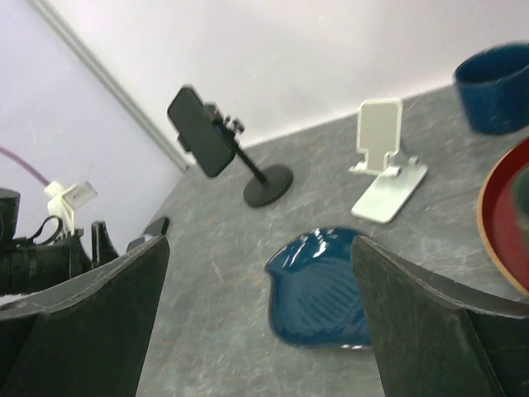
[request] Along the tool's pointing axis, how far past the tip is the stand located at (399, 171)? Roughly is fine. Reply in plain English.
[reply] Roughly 0.21 m ahead of the tips.
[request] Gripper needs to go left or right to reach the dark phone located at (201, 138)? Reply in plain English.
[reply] Pretty sure it's left.
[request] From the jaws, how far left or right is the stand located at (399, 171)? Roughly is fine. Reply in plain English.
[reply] My estimate is 0.18 m right.
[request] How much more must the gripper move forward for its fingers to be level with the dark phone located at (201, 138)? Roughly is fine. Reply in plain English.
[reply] Roughly 0.34 m ahead of the tips.
